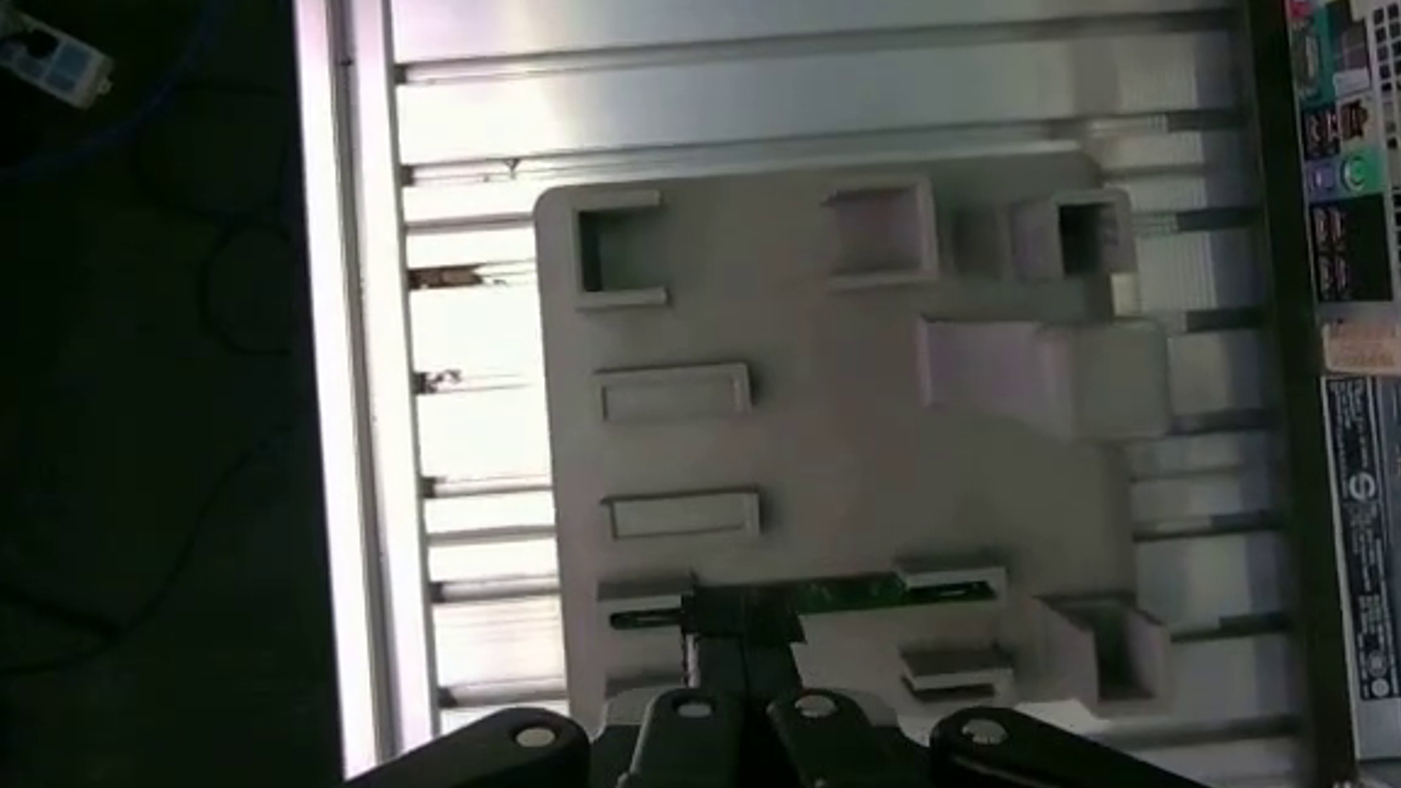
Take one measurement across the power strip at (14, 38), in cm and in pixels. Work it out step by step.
True size ≈ 7.0 cm
Endpoints: (0, 68), (26, 16)
Size in pixels = sqrt((26 - 0)^2 + (68 - 16)^2) = 58 px
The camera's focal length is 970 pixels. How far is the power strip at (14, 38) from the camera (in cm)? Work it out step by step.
Depth = focal length * true size / size in pixels = 970 * 7.0 / 58 = 117.1 cm
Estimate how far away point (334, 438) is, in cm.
36.4
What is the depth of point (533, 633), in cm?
36.4
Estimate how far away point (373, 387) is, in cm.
36.7
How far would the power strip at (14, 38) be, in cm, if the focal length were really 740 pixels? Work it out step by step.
Depth = focal length * true size / size in pixels = 740 * 7.0 / 58 = 89.3 cm
